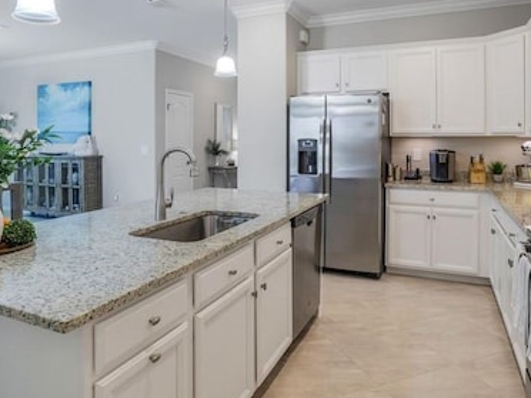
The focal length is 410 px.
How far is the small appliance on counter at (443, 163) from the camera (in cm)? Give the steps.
Opposite edges: (442, 148), (442, 183)
Physical size ≈ 32.1 cm
Size in the image = 183 - 148 = 35 px
Distance from the camera = focal length × physical size / size in the image = 410 × 32.1 / 35 = 376.0 cm
